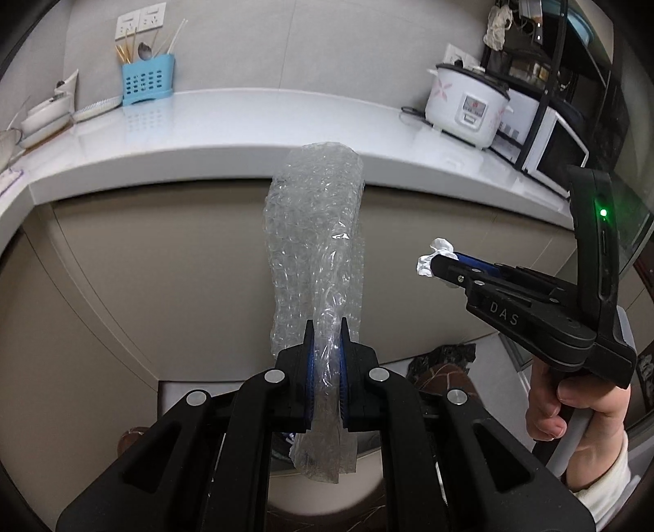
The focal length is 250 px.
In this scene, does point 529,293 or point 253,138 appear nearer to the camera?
point 529,293

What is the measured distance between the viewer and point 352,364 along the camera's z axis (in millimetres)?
84

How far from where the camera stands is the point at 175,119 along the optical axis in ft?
0.91

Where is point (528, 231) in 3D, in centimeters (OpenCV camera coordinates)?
(50.3, -9.1, 46.4)

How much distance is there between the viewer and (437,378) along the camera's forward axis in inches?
17.62

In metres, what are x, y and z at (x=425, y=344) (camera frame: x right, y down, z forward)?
(0.362, 0.272, 0.826)

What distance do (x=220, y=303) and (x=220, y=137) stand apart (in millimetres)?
288

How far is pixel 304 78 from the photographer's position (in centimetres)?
57.8

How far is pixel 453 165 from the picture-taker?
0.31 m

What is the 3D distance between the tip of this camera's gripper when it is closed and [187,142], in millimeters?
233

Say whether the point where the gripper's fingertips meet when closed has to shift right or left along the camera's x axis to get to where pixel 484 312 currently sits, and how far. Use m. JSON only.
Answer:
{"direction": "right", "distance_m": 0.086}

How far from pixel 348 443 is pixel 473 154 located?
0.61 m

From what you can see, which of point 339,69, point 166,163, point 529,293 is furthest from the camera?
point 339,69

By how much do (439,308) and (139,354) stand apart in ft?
2.67

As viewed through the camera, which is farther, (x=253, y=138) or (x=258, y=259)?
(x=258, y=259)

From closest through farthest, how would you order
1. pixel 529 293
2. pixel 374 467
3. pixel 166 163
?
pixel 529 293 < pixel 166 163 < pixel 374 467

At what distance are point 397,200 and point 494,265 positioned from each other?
191 mm

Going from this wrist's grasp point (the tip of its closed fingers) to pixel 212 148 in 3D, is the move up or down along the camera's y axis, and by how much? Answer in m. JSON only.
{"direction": "up", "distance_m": 0.156}

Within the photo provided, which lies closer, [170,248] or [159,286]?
[170,248]

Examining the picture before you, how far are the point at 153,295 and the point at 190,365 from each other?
321 millimetres

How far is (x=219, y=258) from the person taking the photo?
344mm

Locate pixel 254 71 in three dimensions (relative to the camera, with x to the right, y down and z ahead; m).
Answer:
(-0.199, -0.560, 0.528)

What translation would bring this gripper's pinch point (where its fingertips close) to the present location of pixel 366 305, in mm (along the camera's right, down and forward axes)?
(87, 41, 390)

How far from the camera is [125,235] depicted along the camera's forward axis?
0.27 meters

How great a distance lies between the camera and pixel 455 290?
1.875ft

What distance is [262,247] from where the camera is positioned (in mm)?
349

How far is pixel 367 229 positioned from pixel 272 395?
1.055ft
